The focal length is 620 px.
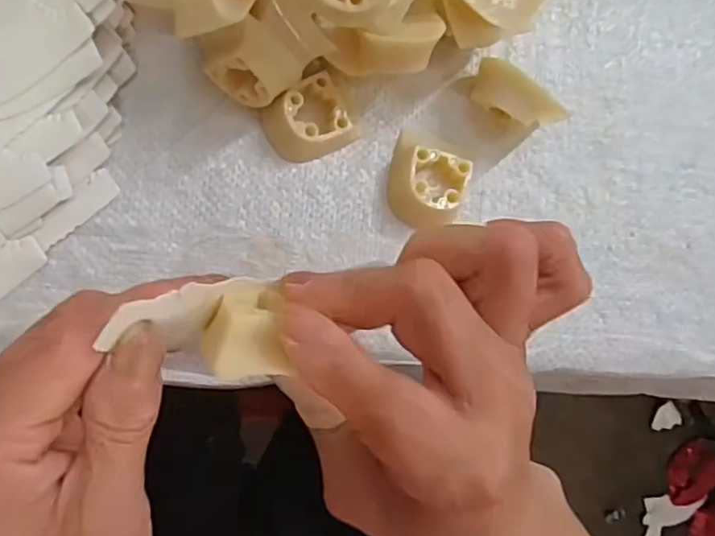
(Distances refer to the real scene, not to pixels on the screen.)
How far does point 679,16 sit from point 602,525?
97.8 cm

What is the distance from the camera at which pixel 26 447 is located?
143 mm

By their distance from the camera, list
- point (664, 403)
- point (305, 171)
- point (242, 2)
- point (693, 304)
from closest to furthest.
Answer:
point (242, 2) → point (305, 171) → point (693, 304) → point (664, 403)

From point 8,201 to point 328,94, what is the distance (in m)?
0.152

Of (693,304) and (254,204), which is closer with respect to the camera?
(254,204)

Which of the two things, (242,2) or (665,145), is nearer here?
(242,2)

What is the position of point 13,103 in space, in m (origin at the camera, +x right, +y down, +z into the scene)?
(-0.151, -0.072, 0.255)

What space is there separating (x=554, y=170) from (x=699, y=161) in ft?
0.273

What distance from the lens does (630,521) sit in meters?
1.133

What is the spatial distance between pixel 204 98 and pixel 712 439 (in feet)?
3.904

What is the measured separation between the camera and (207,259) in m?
0.283

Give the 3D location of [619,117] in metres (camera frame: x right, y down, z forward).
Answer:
(0.137, -0.080, 0.344)

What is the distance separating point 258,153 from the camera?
294 millimetres

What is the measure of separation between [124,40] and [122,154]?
5.5cm

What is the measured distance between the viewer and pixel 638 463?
3.727 ft

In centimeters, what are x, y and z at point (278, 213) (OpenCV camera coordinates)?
(-3.9, -2.6, 29.4)

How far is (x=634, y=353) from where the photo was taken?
335 mm

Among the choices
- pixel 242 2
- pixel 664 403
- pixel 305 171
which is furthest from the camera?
pixel 664 403

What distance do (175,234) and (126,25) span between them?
102 millimetres

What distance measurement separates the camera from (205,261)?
0.283 meters

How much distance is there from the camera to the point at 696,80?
0.357m

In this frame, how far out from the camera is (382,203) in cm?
30.6

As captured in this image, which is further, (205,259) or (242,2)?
(205,259)
